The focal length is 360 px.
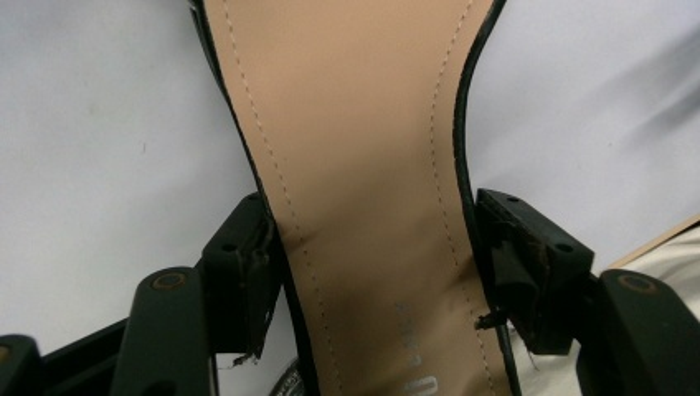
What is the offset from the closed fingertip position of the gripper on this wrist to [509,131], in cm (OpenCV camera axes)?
(4.2, -2.8, 0.4)

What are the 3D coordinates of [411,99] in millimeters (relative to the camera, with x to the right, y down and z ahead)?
(13, -20, 74)

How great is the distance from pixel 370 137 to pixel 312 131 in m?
0.012

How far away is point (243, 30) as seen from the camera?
71mm

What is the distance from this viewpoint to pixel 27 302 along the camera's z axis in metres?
0.112

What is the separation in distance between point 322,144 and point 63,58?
76 mm

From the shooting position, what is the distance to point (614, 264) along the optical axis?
0.465ft

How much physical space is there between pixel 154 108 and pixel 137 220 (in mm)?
35

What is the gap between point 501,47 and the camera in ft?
0.352

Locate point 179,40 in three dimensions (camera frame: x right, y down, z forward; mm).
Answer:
(-45, -42, 95)

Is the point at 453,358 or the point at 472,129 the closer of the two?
the point at 453,358

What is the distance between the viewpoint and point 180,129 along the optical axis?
0.334 feet

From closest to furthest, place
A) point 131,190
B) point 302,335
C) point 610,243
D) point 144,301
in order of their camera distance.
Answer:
1. point 144,301
2. point 302,335
3. point 131,190
4. point 610,243

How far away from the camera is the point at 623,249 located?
0.140 meters

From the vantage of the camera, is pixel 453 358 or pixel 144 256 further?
pixel 144 256

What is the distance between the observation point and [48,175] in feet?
0.331

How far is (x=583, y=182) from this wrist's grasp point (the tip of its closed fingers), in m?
0.076

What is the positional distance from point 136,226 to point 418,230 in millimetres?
86

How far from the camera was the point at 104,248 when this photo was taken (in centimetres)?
11.0

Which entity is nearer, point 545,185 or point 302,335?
point 302,335

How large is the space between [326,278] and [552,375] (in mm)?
129

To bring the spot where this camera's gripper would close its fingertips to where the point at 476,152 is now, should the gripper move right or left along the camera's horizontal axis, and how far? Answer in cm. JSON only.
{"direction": "right", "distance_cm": 3.1}

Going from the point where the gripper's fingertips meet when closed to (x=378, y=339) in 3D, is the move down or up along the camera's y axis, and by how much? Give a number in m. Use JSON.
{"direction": "down", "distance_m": 0.024}

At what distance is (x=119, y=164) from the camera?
10.3cm

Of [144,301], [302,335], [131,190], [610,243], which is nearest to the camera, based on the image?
[144,301]

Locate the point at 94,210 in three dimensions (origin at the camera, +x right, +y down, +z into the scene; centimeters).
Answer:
(-7.6, 0.4, 10.6)
